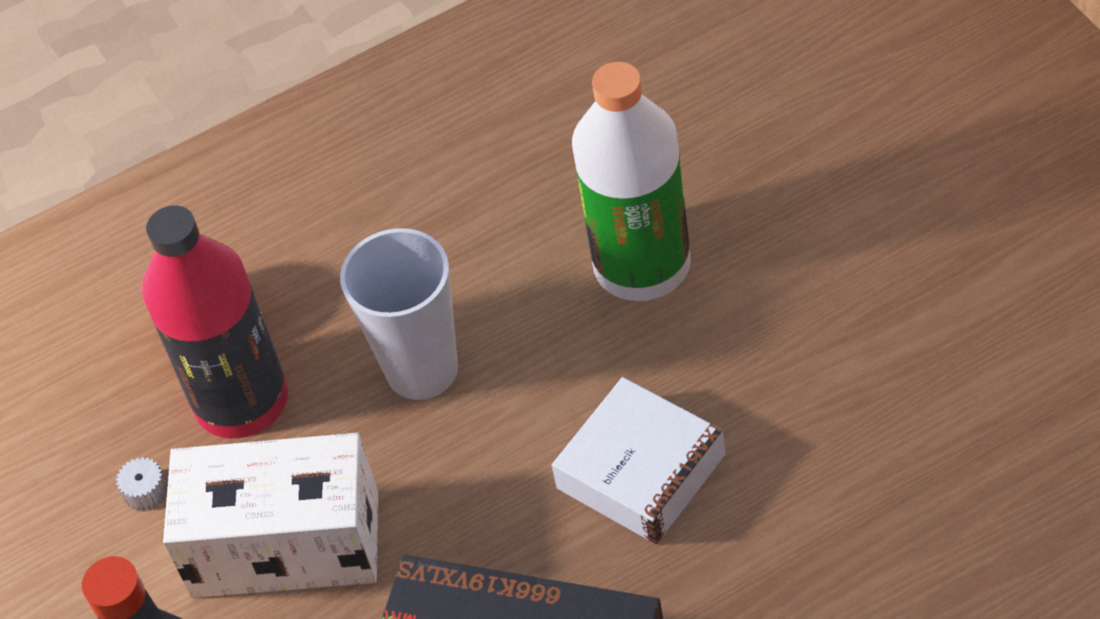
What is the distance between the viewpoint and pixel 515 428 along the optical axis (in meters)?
1.535

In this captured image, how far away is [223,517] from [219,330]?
0.118 metres

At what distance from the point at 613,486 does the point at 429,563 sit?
0.131 meters

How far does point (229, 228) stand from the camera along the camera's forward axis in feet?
5.457

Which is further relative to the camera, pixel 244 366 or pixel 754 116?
pixel 754 116

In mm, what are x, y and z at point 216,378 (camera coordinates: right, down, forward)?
(-215, 45, 1499)

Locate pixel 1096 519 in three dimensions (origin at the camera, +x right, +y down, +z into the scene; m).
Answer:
(0.339, 0.130, 1.445)

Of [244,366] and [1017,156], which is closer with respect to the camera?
[244,366]

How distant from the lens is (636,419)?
149.2cm

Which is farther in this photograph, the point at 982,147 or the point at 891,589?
the point at 982,147

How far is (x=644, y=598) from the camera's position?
4.538 ft

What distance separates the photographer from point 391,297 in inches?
60.78

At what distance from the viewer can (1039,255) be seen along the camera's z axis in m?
1.567

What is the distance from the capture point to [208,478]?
145.4 centimetres

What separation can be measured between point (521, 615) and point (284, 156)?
0.462m

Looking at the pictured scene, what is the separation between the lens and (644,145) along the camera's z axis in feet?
4.826

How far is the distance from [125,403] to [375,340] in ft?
0.663
